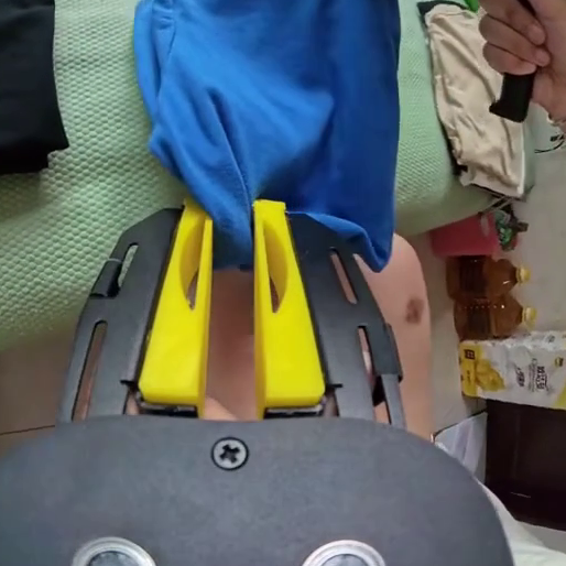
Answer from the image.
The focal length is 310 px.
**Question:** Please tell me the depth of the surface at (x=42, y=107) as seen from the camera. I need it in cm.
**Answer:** About 16.3 centimeters

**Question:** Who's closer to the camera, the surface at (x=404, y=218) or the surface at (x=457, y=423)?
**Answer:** The surface at (x=404, y=218)

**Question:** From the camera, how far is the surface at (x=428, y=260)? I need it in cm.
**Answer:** About 120.4 centimeters

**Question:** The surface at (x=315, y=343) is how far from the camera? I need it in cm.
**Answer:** About 8.0 centimeters

